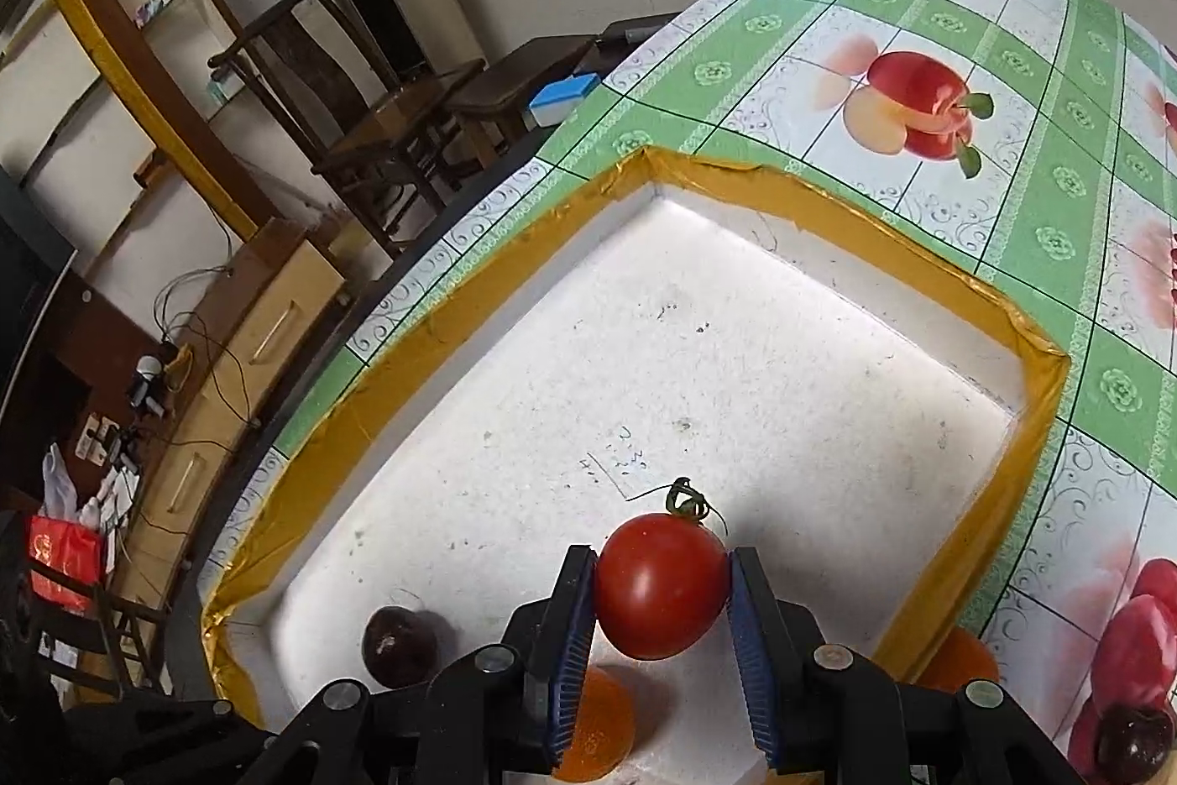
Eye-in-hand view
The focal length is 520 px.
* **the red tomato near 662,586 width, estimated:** 1.3 inches.
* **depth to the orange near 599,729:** 4.7 inches.
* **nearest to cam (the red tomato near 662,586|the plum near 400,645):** The red tomato.
